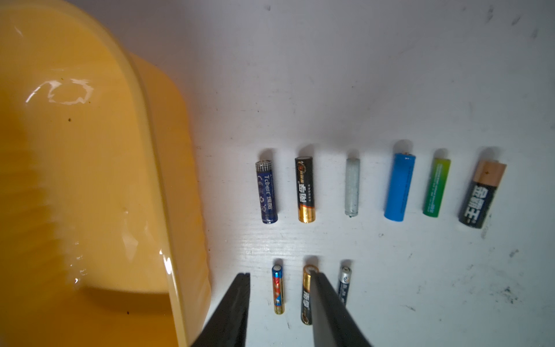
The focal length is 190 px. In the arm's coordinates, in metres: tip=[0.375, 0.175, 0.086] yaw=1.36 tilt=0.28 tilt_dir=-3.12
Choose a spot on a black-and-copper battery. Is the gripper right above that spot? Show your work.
Black-and-copper battery: at (303, 162)
Where the gripper would land: (284, 218)
Gap right in the picture ~ 0.014 m
Gap up in the picture ~ 0.048 m
Picture right, in the arm's axes = (cos(yaw), sin(yaw)) = (cos(1.36), sin(1.36)) = (0.209, 0.978)
Picture up, in the arm's axes = (-sin(yaw), cos(yaw)) = (-0.978, 0.209)
Move = gap right * picture right + gap up * picture up = 0.014 * (0.209, 0.978) + 0.048 * (-0.978, 0.209) = (-0.044, 0.024) m
Goal = tip + move = (0.375, 0.175) + (-0.044, 0.024) = (0.331, 0.199) m
Length of the move = sqrt((-0.044)**2 + 0.024**2) = 0.050 m
Lined up (within 0.02 m)? 0.050 >= 0.02, so no
